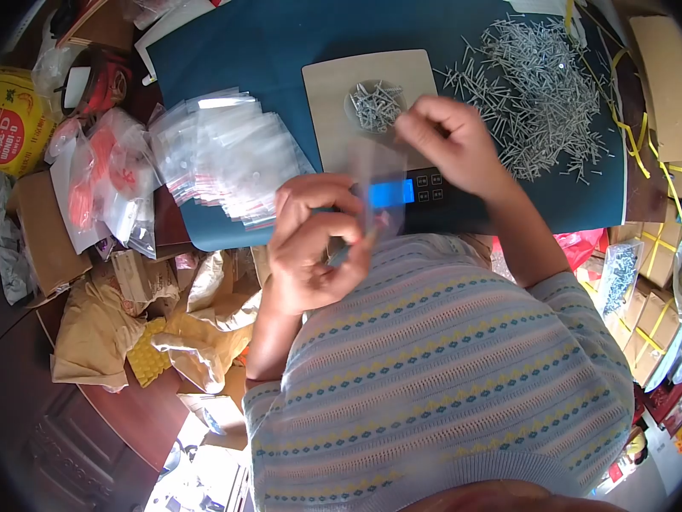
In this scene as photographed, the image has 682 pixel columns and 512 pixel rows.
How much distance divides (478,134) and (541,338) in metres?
0.17

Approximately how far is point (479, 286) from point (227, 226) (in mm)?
347

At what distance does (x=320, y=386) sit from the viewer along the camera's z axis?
0.19 m

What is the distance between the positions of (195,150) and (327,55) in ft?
0.76

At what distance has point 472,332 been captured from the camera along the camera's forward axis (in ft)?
0.57

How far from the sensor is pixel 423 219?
0.40 m

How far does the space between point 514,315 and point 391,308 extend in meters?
0.10

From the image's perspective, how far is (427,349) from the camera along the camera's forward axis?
0.18 m

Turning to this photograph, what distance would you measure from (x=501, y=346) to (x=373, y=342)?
101 mm

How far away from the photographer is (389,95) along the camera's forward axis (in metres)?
0.25

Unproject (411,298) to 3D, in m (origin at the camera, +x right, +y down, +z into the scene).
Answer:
(0.057, 0.035, 0.208)

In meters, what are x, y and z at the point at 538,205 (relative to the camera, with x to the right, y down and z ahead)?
(0.363, -0.094, 0.377)

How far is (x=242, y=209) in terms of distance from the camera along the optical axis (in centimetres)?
35.8

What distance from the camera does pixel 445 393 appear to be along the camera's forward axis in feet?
0.51

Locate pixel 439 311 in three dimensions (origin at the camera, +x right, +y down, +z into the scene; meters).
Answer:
(0.077, 0.044, 0.191)

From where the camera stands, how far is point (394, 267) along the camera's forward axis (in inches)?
10.46

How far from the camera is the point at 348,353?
0.656 ft

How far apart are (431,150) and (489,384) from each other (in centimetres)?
18.2
